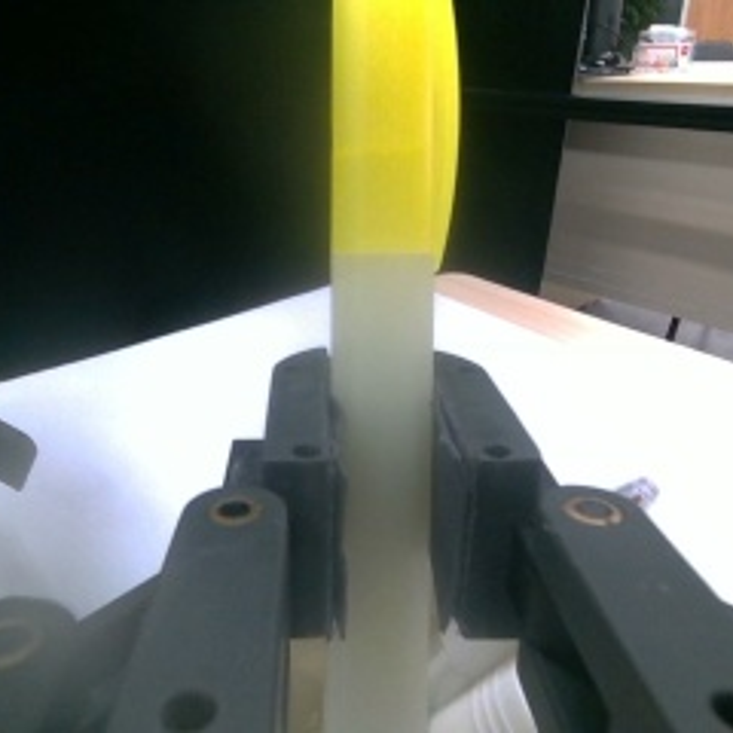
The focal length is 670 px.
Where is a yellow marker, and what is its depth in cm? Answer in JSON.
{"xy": [392, 35], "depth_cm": 8.5}
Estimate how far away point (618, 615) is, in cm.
5.4
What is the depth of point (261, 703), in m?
0.046
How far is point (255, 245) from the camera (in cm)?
80.2
